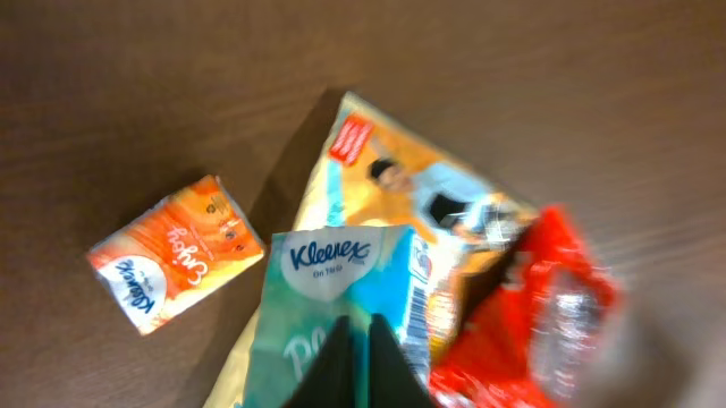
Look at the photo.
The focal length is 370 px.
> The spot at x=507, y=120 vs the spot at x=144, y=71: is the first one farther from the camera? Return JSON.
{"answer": true}
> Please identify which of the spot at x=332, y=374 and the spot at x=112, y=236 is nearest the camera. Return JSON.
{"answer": "spot at x=332, y=374"}
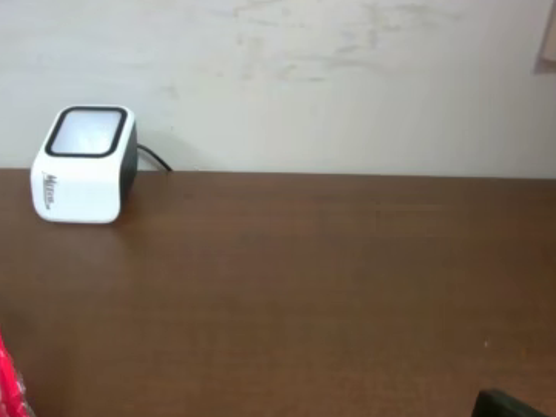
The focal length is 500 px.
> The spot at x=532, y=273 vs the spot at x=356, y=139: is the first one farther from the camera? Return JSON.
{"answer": false}
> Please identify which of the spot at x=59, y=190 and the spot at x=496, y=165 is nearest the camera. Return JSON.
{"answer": "spot at x=59, y=190"}
